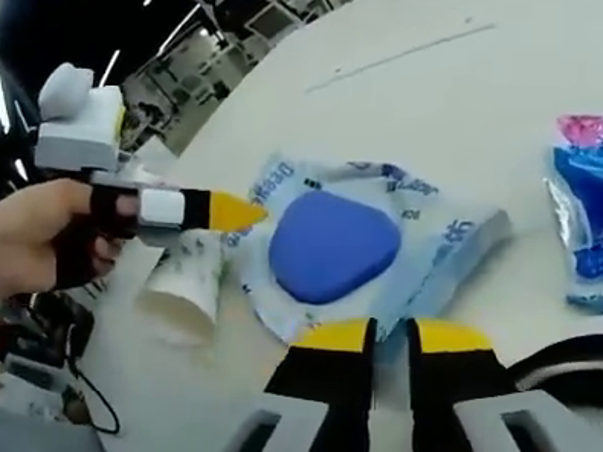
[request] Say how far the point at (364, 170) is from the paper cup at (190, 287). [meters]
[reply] 0.161
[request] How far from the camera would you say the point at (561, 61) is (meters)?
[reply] 0.174
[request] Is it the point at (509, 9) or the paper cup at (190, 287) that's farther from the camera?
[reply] point at (509, 9)
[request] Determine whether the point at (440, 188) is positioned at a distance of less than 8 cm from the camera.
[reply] no
